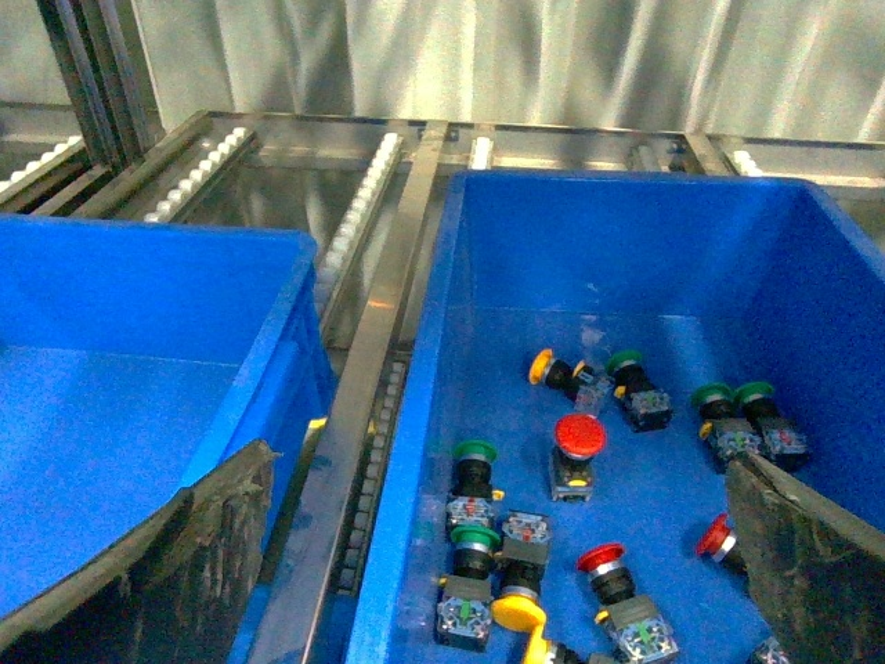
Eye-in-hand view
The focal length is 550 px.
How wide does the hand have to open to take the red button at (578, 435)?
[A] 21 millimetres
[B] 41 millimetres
[B]
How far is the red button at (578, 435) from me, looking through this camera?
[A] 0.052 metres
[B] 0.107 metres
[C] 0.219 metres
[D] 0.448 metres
[D]
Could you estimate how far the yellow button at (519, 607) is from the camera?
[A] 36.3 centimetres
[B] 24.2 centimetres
[A]
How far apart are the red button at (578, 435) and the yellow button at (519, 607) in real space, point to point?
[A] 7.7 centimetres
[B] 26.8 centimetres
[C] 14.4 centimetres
[C]
